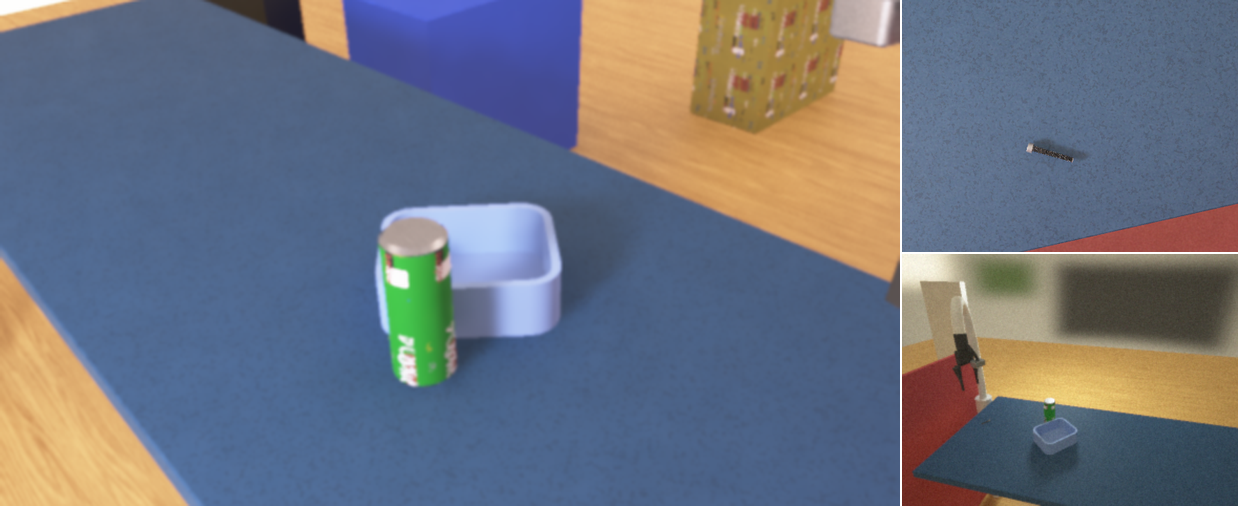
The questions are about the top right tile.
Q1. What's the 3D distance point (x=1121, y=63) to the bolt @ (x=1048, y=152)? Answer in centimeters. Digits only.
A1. 10.4

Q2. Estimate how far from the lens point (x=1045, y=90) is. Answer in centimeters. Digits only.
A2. 31.2

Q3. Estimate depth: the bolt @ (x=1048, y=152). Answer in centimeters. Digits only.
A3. 31.0

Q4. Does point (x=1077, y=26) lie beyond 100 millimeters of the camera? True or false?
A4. True.

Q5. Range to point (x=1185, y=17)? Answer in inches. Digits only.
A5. 11.8

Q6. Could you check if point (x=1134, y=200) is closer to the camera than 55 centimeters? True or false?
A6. True.

